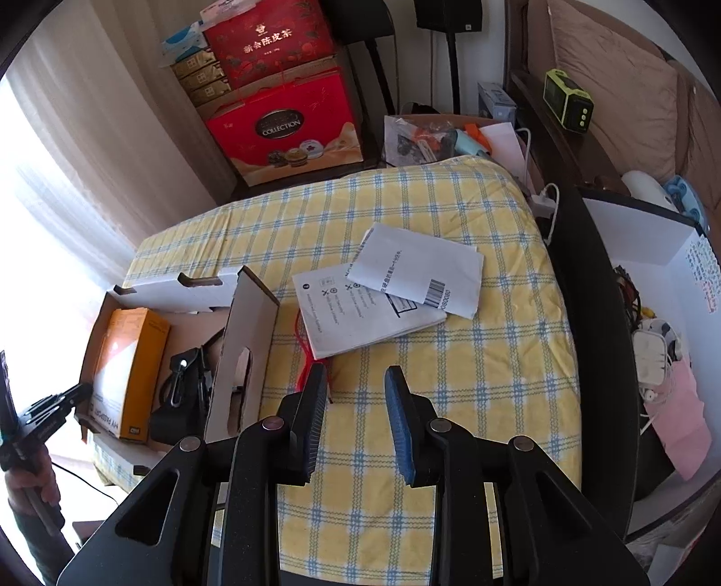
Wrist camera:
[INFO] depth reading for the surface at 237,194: 0.70 m.
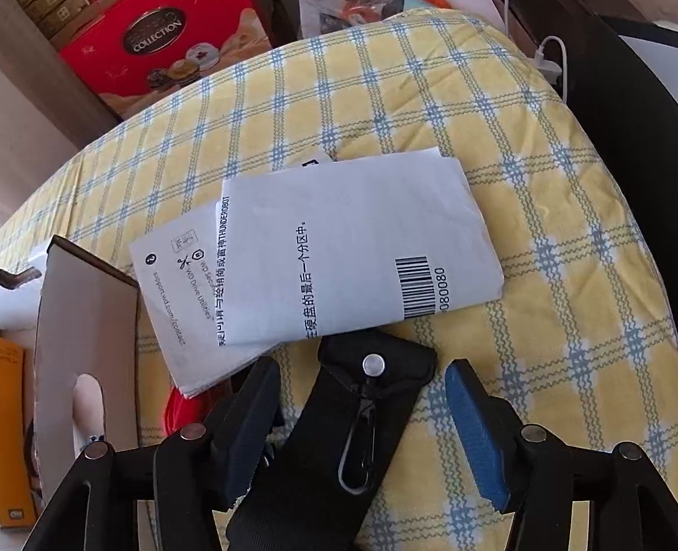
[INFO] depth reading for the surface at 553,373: 0.11 m.
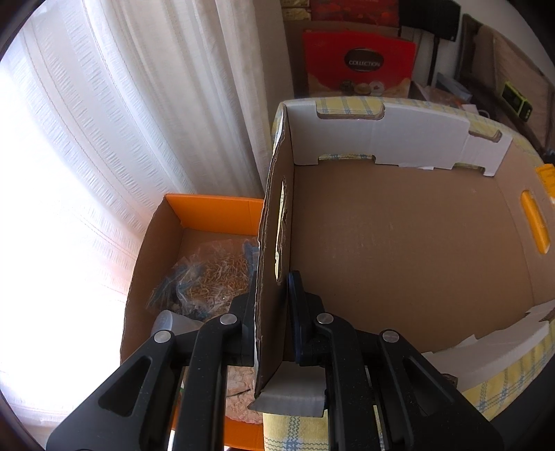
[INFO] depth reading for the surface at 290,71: 0.40 m.
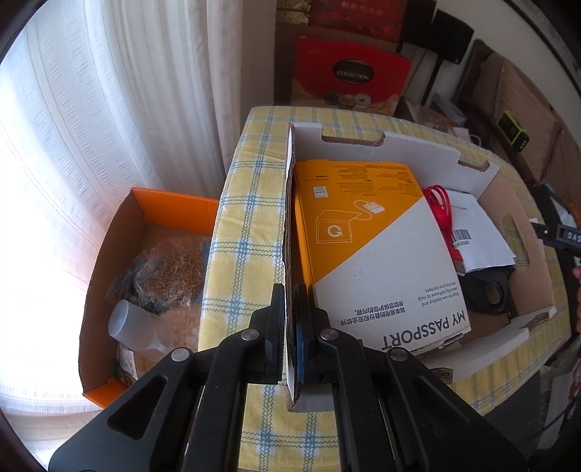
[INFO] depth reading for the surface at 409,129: 0.28 m.
